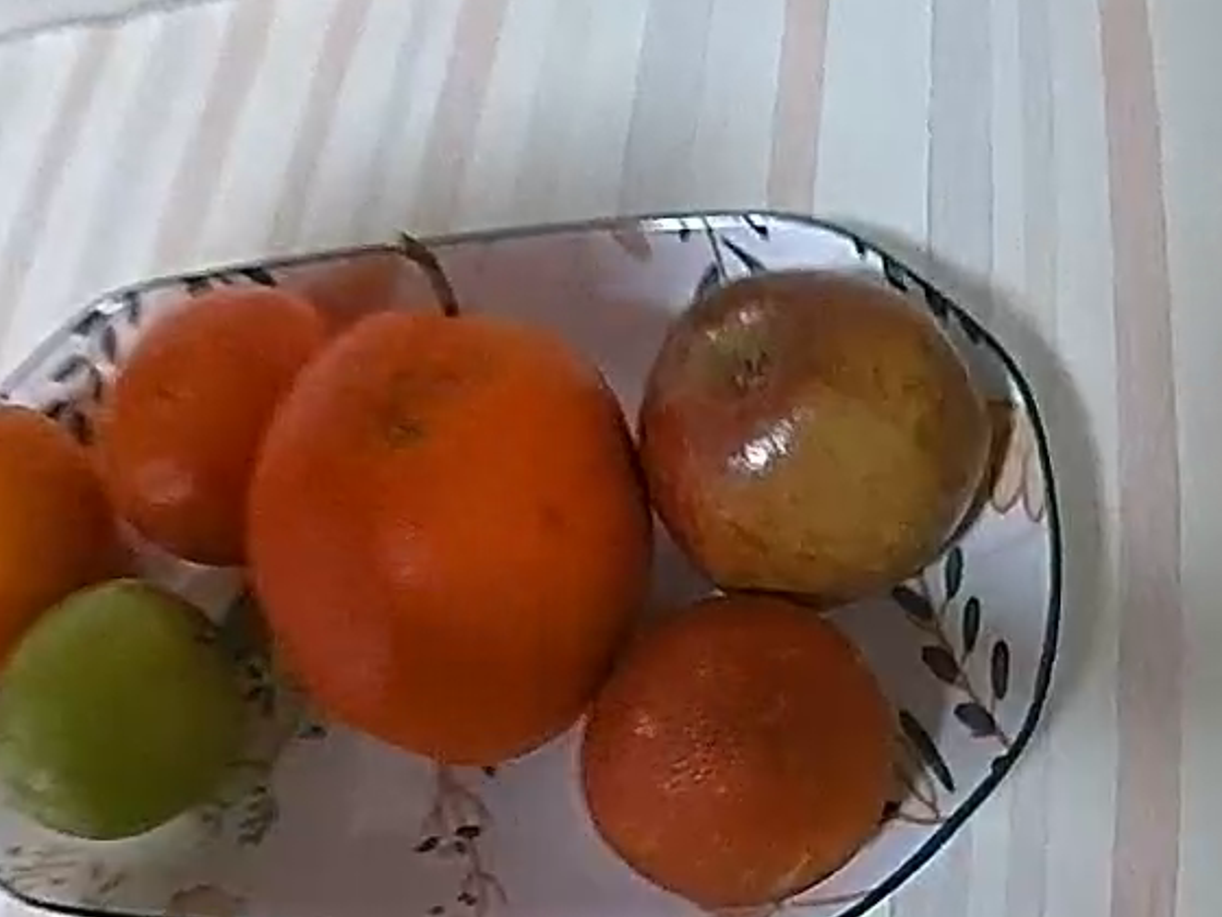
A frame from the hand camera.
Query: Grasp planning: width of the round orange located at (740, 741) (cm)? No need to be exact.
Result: 5 cm
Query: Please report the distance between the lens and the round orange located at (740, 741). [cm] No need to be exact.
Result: 22 cm
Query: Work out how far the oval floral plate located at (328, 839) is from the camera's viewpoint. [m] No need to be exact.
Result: 0.28 m
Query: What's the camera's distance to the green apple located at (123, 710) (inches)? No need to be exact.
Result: 10 in
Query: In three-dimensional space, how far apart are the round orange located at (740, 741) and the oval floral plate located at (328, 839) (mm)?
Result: 110 mm
